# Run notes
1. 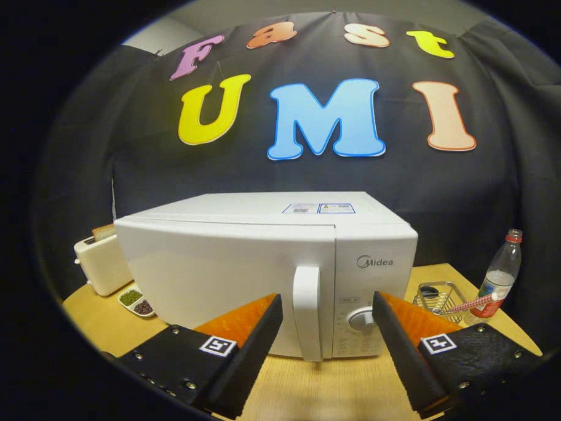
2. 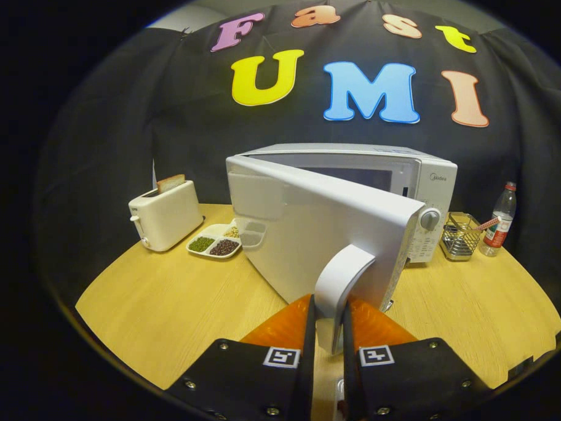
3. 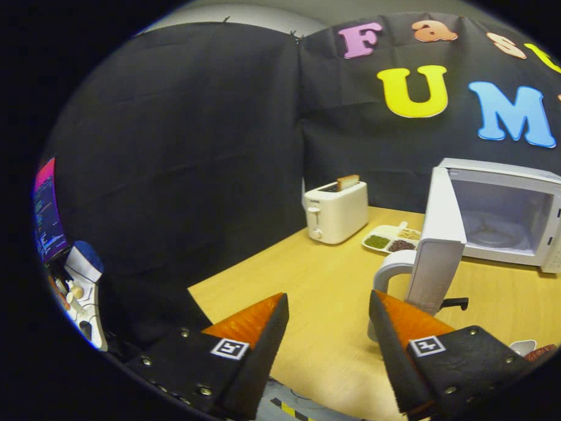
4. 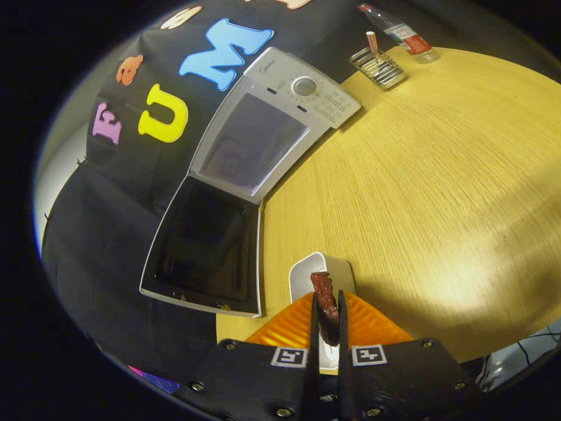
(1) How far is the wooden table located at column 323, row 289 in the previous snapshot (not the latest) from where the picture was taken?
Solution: 387 millimetres
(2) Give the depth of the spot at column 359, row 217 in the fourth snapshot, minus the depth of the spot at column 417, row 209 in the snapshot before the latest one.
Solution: -445 millimetres
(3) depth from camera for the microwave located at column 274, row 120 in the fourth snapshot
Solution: 388 millimetres
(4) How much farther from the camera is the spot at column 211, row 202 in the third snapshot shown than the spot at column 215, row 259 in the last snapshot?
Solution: 383 millimetres
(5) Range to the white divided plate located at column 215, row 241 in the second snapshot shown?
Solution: 523 millimetres
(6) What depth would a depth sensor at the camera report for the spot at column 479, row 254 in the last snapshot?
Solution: 93 millimetres
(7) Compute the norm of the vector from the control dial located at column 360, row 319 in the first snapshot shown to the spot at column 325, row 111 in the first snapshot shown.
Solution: 575 millimetres
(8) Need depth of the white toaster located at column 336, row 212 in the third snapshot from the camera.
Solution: 501 millimetres
